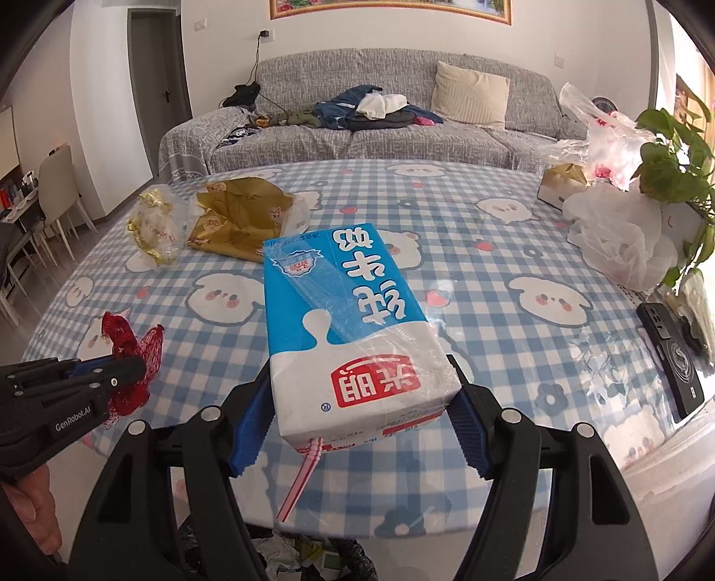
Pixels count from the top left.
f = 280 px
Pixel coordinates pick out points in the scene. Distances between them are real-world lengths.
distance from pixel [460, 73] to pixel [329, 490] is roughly 173.0 cm
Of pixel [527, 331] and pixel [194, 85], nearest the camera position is pixel [527, 331].
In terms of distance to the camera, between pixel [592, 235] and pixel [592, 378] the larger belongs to pixel [592, 235].
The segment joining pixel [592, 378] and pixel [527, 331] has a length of 8.1 cm.
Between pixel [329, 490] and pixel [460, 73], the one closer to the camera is pixel [329, 490].
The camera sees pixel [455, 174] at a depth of 48.6 cm.
